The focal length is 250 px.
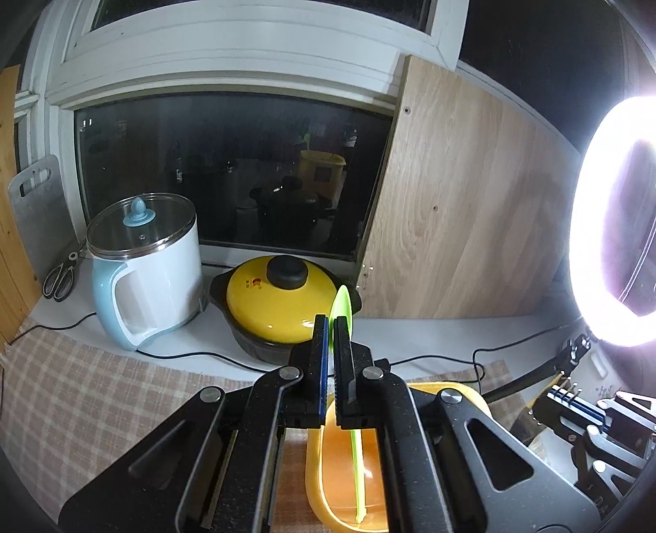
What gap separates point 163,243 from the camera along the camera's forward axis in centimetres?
24.0

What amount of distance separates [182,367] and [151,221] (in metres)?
0.191

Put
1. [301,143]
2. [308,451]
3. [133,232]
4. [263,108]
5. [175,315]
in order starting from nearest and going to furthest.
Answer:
1. [308,451]
2. [133,232]
3. [175,315]
4. [263,108]
5. [301,143]

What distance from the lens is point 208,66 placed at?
226mm

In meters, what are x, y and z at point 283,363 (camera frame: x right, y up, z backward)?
(-0.059, -0.133, -0.301)

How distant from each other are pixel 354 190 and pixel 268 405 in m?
0.401

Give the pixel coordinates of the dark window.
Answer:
[230, 172]

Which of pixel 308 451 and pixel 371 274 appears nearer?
pixel 308 451

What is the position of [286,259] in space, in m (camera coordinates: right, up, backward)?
(-0.051, 0.000, -0.298)

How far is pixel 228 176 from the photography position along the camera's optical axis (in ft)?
1.262

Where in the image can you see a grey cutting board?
[39, 209]

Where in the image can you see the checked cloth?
[103, 394]

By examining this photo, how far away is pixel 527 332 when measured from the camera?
45.4cm

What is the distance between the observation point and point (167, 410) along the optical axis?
0.210 metres

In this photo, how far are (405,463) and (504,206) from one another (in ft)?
1.422

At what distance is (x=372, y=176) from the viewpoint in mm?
410

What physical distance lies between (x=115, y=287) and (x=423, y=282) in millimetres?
434

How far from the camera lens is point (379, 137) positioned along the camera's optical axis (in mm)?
370

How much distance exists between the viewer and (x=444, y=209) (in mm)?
339

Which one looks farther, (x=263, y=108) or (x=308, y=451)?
(x=263, y=108)
